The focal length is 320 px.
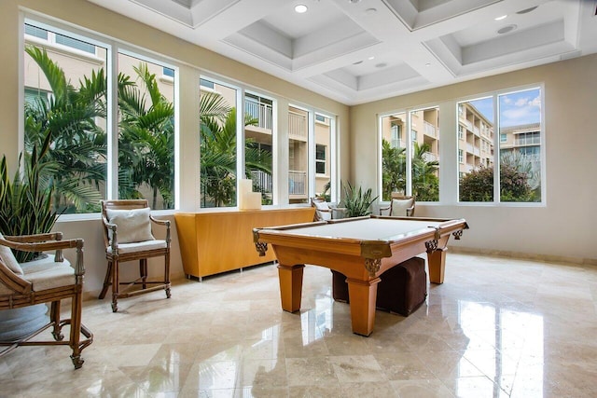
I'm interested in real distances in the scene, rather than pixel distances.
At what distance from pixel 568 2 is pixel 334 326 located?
15.1 ft

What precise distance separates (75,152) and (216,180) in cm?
195

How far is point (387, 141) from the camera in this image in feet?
24.4

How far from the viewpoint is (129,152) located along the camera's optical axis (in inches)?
161

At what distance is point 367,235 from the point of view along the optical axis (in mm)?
2783

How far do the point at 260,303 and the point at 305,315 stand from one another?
1.88 ft

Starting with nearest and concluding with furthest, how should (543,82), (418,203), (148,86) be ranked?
(148,86) → (543,82) → (418,203)

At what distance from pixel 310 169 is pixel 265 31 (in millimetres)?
2888

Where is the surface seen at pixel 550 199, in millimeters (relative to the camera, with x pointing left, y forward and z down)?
(-4211, 5336, 0)

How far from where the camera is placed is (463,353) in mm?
2246

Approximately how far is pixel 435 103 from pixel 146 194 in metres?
5.68

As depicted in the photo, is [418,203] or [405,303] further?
[418,203]

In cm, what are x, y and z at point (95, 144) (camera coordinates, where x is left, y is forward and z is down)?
(239, 376, -64)

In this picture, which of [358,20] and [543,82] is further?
[543,82]

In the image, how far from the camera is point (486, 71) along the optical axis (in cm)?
560

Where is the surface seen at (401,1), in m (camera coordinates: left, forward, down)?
(-1.22, 3.79, -2.35)

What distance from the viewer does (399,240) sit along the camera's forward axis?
7.75 feet

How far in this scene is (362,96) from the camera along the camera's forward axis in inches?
284

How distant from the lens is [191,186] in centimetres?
456

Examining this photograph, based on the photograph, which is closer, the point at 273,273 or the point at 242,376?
the point at 242,376

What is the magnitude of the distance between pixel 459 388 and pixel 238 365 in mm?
1345

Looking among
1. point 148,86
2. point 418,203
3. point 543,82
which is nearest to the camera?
point 148,86

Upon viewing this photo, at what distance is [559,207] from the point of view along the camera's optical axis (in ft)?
17.3
